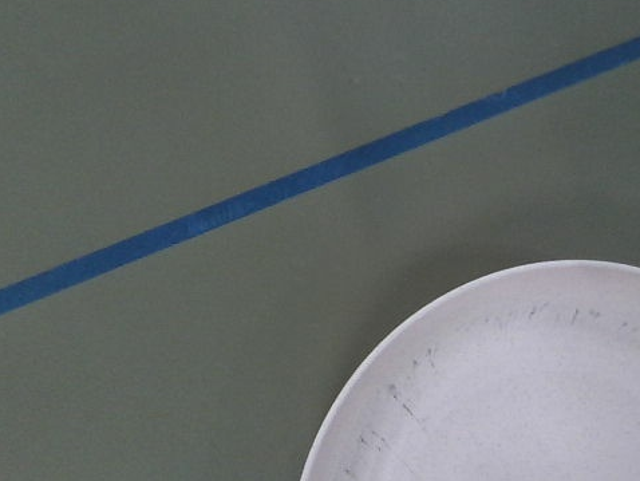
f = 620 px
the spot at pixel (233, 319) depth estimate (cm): 26.1
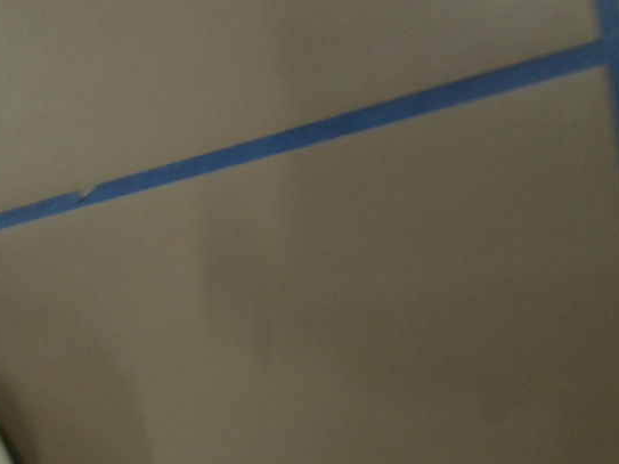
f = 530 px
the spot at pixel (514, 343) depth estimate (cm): 20.6
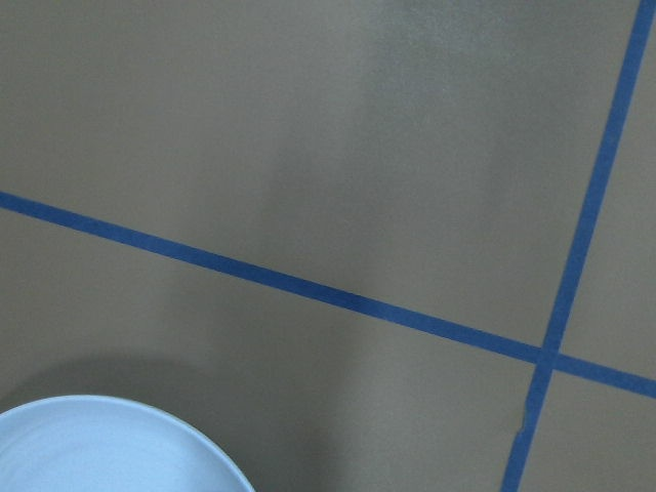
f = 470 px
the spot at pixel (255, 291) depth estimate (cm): 28.7
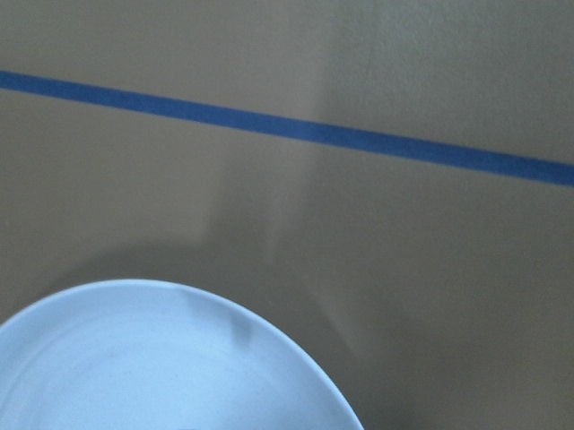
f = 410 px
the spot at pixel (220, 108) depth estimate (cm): 21.4
